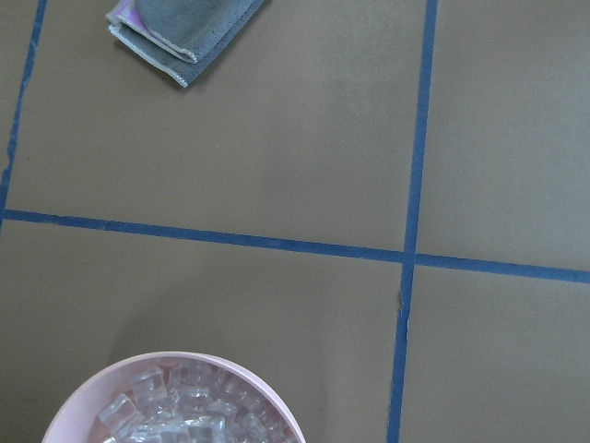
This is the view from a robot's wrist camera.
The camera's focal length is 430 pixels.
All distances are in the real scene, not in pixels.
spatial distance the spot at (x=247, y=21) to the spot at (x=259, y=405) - 352mm.
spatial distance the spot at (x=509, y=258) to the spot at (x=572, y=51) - 199mm.
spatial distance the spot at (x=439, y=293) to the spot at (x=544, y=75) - 219mm.
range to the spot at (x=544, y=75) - 385mm.
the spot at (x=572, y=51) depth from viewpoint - 385mm.
